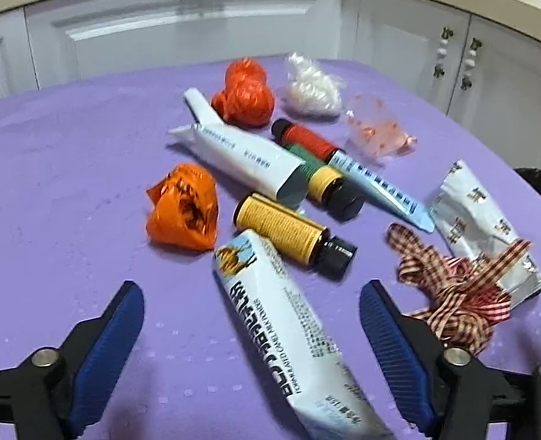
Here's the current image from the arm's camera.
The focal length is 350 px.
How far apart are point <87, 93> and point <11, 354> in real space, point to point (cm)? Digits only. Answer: 34.1
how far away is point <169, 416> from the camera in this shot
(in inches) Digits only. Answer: 5.1
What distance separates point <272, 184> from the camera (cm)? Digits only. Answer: 20.3
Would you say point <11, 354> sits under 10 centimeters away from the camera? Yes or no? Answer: No
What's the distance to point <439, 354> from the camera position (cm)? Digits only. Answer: 7.8
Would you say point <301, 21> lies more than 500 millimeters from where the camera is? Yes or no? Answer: Yes
